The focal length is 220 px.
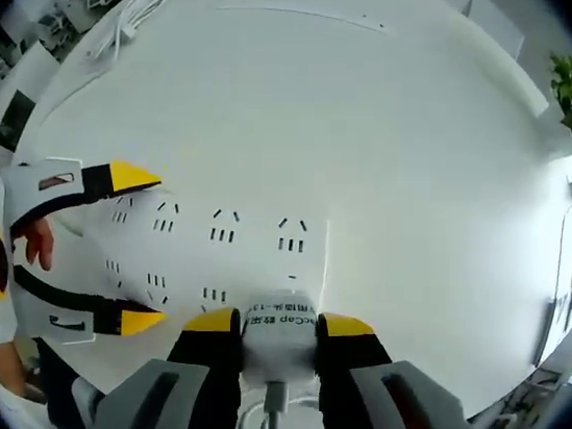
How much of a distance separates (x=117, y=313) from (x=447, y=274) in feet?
0.94

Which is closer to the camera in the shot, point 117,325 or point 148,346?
point 117,325

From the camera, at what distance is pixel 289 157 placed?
18.1 centimetres

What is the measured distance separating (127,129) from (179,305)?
0.628 feet

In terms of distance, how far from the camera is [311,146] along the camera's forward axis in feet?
0.60

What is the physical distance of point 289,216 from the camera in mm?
170

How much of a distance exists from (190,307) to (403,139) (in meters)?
0.24

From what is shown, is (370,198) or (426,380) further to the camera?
(370,198)

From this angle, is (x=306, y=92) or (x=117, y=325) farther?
(x=306, y=92)

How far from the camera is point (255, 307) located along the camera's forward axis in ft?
0.35

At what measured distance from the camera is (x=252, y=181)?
0.18m

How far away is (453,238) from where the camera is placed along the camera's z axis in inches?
6.93

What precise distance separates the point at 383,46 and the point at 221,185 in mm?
292

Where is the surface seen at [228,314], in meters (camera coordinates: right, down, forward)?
(-0.027, 0.048, 0.095)

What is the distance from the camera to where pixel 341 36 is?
0.22m

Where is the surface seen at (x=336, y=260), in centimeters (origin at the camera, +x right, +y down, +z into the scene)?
(3.9, 3.6, 16.8)

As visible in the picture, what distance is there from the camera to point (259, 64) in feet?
0.66

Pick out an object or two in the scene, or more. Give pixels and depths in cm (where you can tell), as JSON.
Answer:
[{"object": "power strip", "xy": [249, 243]}, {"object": "charger", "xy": [278, 334], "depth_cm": 8.6}]
